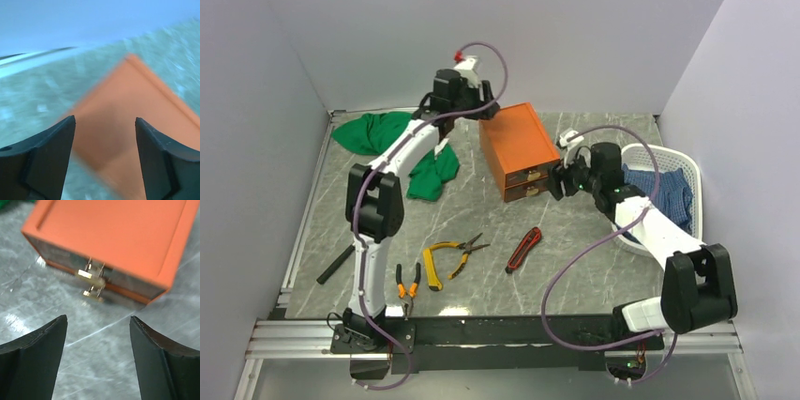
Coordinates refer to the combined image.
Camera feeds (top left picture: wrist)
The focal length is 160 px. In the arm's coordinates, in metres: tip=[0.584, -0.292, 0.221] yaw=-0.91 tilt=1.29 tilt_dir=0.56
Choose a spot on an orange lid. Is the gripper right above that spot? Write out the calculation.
Orange lid: pixel (120, 125)
Where the gripper would land: (92, 131)
Offset right in the image ≈ 0.035 m
Offset up in the image ≈ 0.011 m
Image right, in the arm's axes = (cos(yaw), sin(yaw)) = (cos(-0.91), sin(-0.91)) = (0.614, -0.790)
Image up, in the arm's axes = (-sin(yaw), cos(yaw)) = (0.790, 0.614)
Move = offset right × image right + offset up × image up = 0.035 × (0.614, -0.790) + 0.011 × (0.790, 0.614) = (0.030, -0.021) m
Target = tip + move = (0.584, -0.292) + (0.030, -0.021) = (0.614, -0.313) m
Distance to move = √(0.030² + (-0.021)²) = 0.037 m
Lined up (within 0.02 m)? 0.037 ≥ 0.02, so no
